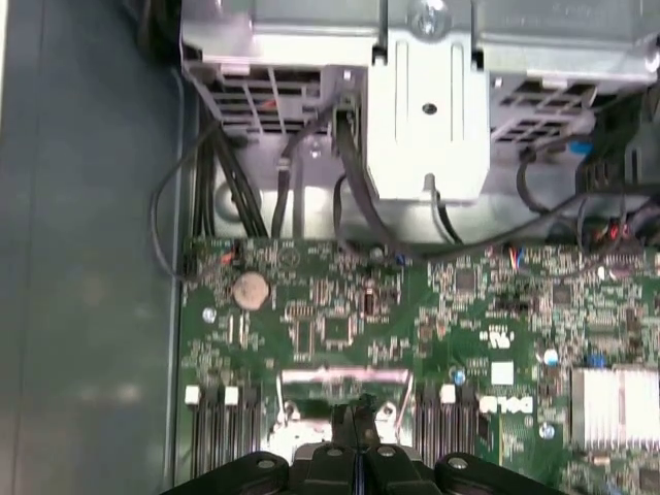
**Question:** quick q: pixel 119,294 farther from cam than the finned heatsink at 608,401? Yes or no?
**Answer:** no

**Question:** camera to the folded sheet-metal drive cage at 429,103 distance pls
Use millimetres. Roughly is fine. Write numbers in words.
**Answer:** one hundred sixty millimetres

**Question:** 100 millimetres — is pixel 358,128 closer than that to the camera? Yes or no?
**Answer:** no

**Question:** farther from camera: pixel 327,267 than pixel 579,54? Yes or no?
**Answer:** yes

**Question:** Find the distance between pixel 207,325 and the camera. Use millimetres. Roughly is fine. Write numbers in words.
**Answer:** two hundred thirty-three millimetres

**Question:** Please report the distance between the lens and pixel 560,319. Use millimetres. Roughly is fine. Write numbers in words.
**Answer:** two hundred forty-one millimetres

